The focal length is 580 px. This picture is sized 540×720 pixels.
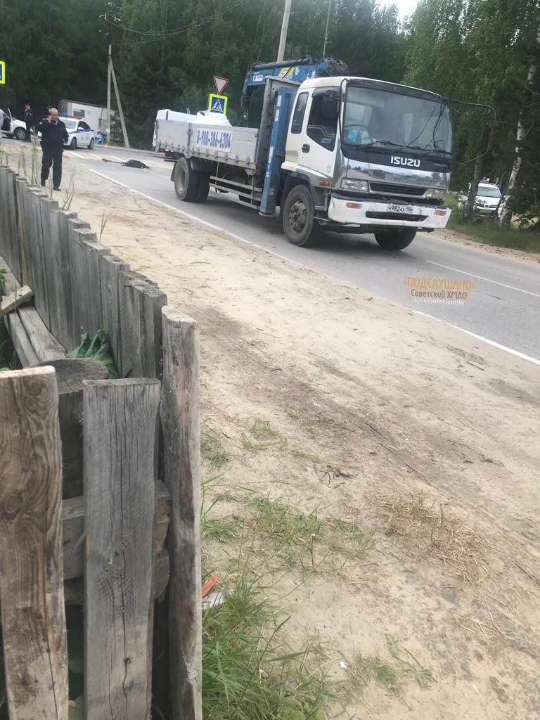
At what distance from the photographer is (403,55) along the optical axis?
40.2 metres

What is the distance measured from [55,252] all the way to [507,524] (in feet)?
9.43

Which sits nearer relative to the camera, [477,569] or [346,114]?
[477,569]

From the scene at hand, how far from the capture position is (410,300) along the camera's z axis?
25.4ft

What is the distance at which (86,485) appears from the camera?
4.51 feet

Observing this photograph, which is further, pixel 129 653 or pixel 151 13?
pixel 151 13

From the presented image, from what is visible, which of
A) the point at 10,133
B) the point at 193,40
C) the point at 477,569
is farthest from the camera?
the point at 193,40

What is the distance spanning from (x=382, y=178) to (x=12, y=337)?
22.7 ft

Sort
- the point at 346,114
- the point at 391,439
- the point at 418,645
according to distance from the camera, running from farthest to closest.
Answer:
the point at 346,114, the point at 391,439, the point at 418,645

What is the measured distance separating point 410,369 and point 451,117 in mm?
6541

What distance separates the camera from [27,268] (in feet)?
13.9

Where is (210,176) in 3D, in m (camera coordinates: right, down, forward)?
(-1.36, -4.18, 13.35)

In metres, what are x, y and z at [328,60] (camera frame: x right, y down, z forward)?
(1.13, -5.77, 11.24)

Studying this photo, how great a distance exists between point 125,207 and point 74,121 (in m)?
19.8

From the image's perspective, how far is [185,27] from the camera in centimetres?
4159

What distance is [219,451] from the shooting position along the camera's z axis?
3.41 metres

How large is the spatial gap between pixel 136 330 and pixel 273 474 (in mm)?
1710

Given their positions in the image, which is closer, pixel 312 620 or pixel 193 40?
pixel 312 620

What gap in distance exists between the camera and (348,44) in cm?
4275

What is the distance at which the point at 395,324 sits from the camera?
6.38m

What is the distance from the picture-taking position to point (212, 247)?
909 cm

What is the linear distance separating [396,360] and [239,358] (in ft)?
4.81

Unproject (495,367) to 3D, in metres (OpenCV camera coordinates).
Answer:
(2.15, 0.07, 5.57)
